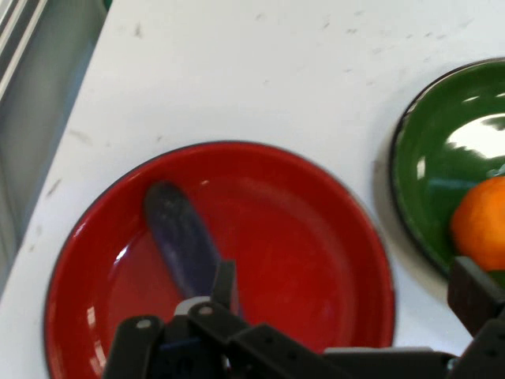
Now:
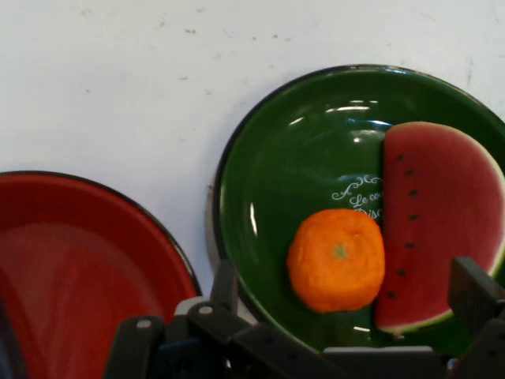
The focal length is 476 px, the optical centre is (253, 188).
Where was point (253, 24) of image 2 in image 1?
[407, 24]
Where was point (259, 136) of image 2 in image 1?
[424, 117]
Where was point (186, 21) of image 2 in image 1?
[347, 23]
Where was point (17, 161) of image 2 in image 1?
[214, 136]
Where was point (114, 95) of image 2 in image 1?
[289, 84]
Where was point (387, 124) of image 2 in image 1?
out of view
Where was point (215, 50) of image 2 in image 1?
[374, 46]
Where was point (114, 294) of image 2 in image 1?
[302, 244]
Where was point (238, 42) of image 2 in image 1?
[394, 39]
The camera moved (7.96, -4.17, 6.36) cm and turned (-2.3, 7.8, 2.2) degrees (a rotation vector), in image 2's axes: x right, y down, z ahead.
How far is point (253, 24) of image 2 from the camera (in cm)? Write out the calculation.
Match in image 1: (407, 24)
Lens distortion: small
With the camera's turn undone = (407, 24) rotated by (2.3, -7.8, -2.2) degrees = (333, 4)
Disparity in x = 333 - 253 = 80 px
Pixels from centre = 333 - 253 = 80 px
Depth = (focal length × move right - pixels from centre × move ahead) / disparity = (476 × 7.96 - 80 × 6.36) / 80 = (3788.96 - 508.8) / 80 = 3280.16 / 80 = 41.0 cm
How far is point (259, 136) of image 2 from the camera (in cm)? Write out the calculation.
Match in image 1: (424, 117)
Lens distortion: small
With the camera's turn undone = (424, 117) rotated by (2.3, -7.8, -2.2) degrees = (352, 95)
Disparity in x = 352 - 259 = 93 px
Pixels from centre = 352 - 253 = 99 px
Depth = (focal length × move right - pixels from centre × move ahead) / disparity = (476 × 7.96 - 99 × 6.36) / 93 = (3788.96 - 629.64) / 93 = 3159.32 / 93 = 34.0 cm
